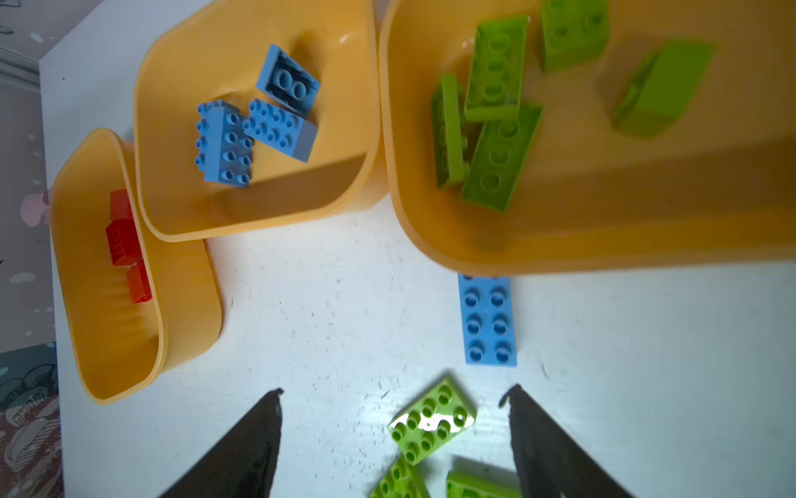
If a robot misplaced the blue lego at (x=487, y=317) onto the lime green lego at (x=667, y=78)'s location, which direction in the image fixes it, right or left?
left
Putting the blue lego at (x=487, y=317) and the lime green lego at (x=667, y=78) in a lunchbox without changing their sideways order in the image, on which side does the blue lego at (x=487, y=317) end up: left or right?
left
